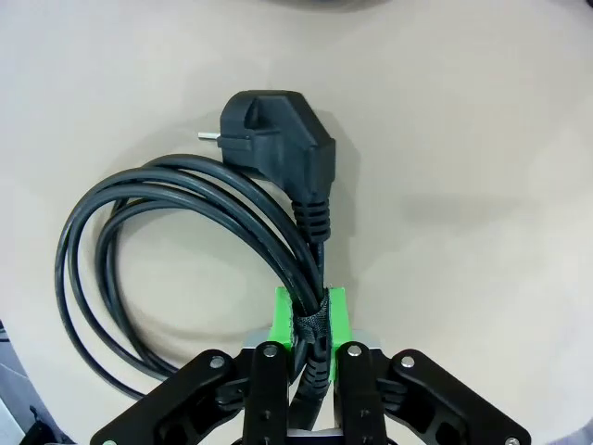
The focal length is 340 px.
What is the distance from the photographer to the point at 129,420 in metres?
0.071

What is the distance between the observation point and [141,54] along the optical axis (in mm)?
140

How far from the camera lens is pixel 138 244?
0.570 ft

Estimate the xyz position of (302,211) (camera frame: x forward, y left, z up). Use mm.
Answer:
(132, -2, 7)

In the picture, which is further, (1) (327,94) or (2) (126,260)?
(2) (126,260)

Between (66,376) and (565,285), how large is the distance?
0.393 metres

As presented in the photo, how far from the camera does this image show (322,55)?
0.138 m

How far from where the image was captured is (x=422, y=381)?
0.088 meters

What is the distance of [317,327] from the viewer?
0.139 m

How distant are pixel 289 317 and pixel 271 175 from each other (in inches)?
2.18

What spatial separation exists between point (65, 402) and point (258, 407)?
29.0 centimetres

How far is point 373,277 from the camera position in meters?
0.173

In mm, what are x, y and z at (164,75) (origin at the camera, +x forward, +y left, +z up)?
(144, 66, 76)

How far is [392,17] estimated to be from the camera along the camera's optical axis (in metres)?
0.130

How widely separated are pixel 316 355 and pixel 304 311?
2.3cm

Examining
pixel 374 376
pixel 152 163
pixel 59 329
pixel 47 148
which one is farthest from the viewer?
pixel 59 329

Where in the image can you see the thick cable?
(138, 241)

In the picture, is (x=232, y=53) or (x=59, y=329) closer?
(x=232, y=53)
